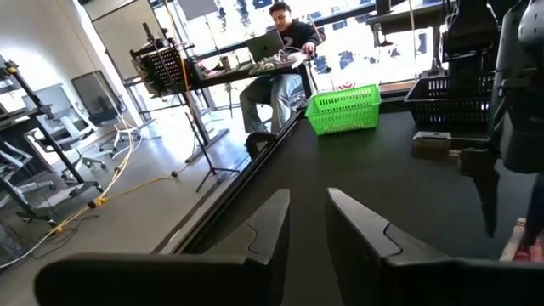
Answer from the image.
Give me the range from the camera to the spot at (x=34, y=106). Around 252.6 cm.
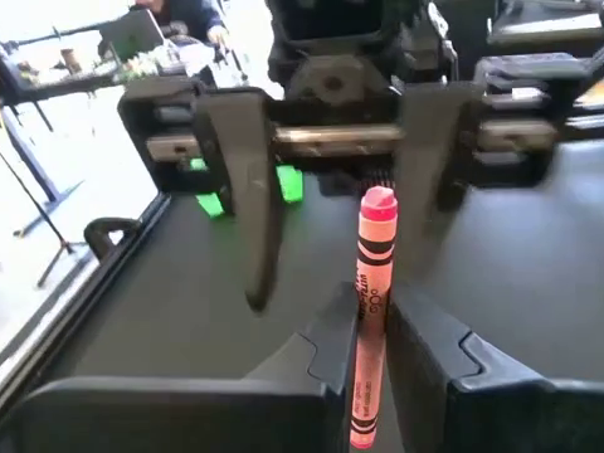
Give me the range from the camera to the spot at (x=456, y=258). Around 38.6 cm.
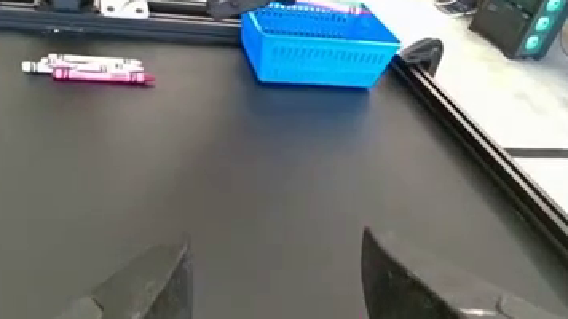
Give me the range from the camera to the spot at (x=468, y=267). Around 36.9 cm.
